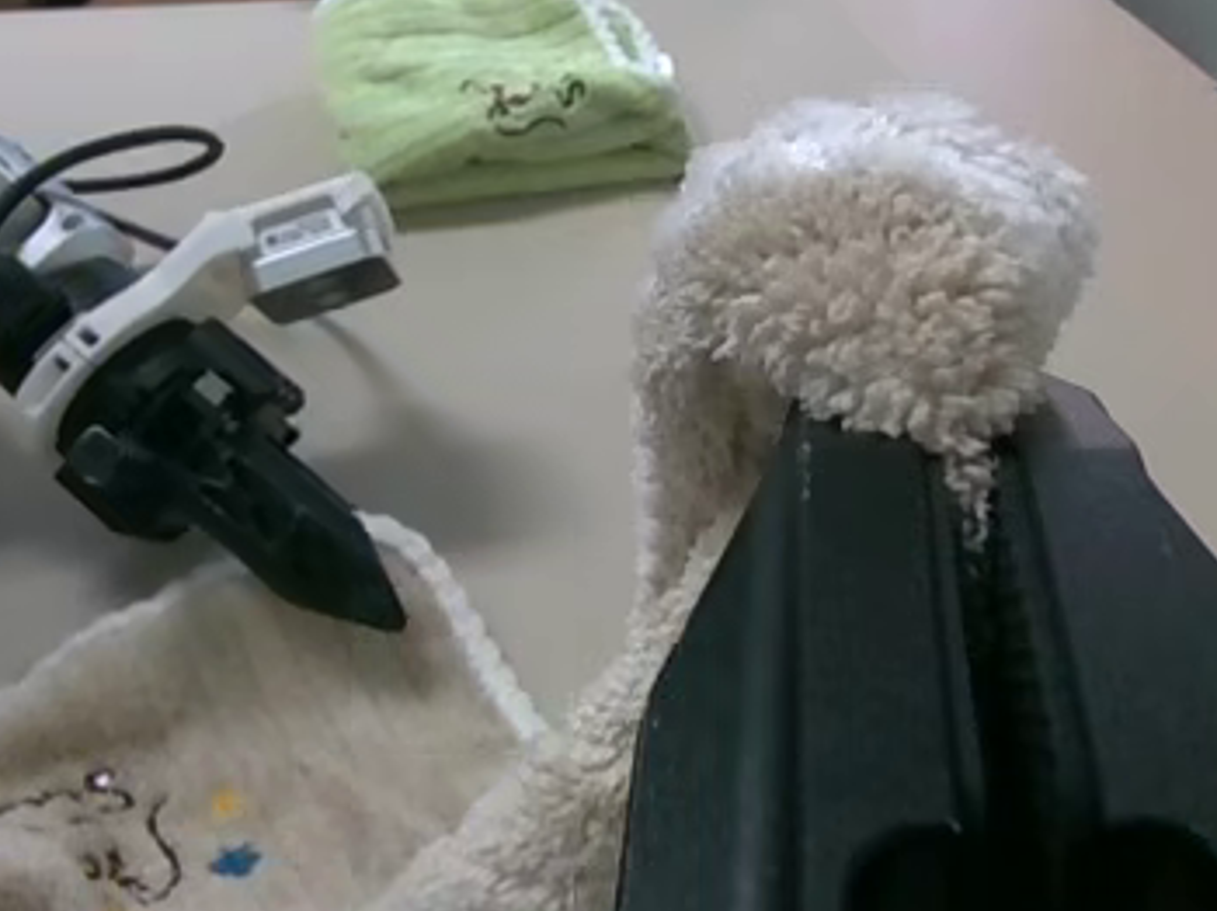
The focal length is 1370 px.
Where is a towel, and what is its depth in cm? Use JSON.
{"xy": [485, 78], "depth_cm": 56.6}
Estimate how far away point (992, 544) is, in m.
0.077
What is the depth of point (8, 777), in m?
0.323
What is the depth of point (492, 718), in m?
0.358
